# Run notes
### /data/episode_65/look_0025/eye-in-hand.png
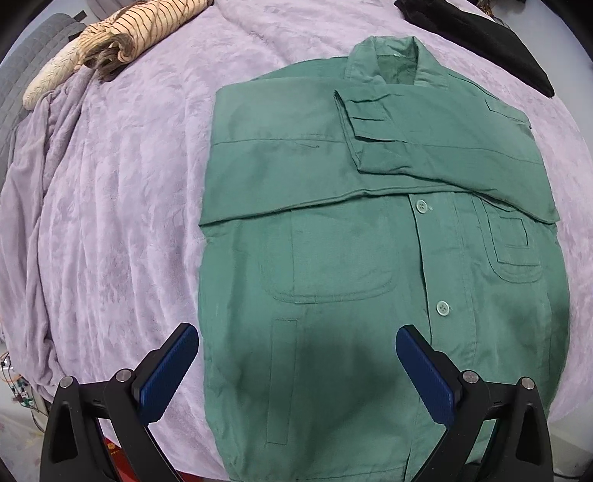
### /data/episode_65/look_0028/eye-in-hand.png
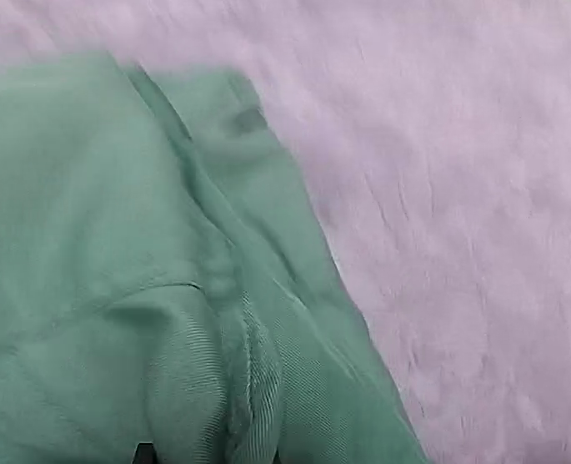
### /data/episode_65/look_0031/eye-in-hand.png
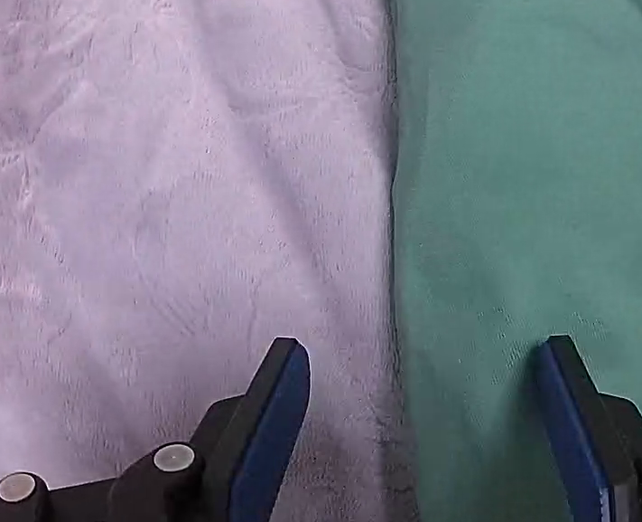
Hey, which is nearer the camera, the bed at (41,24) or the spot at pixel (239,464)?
spot at pixel (239,464)
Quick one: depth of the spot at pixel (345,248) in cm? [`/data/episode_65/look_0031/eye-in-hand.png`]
16.1
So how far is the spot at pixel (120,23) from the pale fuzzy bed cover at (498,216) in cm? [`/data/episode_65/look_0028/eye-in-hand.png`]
18.9
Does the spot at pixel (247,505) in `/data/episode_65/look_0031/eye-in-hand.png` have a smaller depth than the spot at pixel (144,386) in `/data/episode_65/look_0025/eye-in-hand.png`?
no
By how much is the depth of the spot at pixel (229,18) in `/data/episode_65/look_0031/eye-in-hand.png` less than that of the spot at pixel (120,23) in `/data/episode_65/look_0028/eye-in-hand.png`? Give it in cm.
5.0
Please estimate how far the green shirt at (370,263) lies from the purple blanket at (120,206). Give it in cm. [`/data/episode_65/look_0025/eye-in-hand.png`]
34.5
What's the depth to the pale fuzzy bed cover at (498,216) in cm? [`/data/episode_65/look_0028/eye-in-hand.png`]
22.3
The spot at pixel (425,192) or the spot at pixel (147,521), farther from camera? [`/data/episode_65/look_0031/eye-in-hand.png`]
spot at pixel (425,192)
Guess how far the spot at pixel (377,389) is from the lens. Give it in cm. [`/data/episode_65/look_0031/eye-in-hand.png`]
15.9
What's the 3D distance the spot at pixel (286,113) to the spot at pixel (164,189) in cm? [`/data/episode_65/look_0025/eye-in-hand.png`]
18.4
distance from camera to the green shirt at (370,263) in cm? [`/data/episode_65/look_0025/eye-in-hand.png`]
21.6
